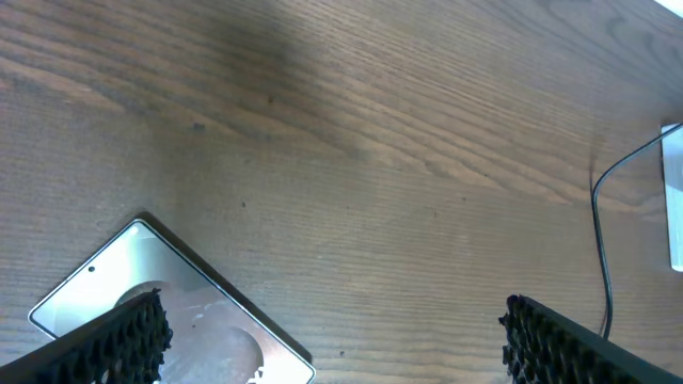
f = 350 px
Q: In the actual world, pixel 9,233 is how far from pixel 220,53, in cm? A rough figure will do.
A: 17 centimeters.
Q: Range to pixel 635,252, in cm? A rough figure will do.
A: 44 centimeters.
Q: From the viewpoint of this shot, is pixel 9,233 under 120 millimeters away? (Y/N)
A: N.
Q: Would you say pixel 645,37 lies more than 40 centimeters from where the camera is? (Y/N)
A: Y.
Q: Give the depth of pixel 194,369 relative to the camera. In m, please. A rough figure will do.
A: 0.23 meters.
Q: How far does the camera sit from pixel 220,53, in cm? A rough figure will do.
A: 26 centimeters.
